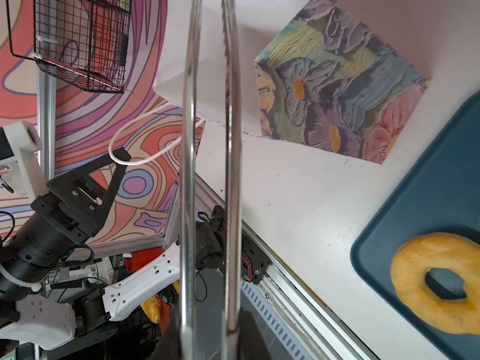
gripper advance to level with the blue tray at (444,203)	7.7 inches
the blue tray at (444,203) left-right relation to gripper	right
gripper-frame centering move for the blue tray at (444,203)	11.3 inches to the right; 2.2 inches down
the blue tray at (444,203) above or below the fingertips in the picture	above
